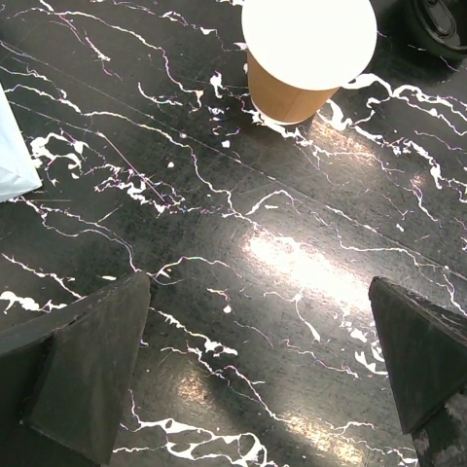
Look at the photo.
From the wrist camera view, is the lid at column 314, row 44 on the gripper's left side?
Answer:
Nope.
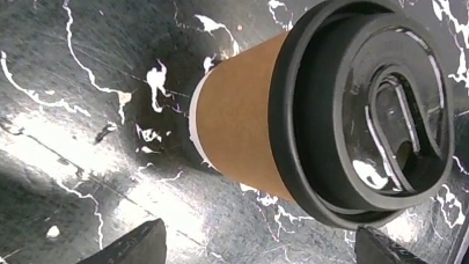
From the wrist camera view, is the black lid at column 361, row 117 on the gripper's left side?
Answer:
Nope.
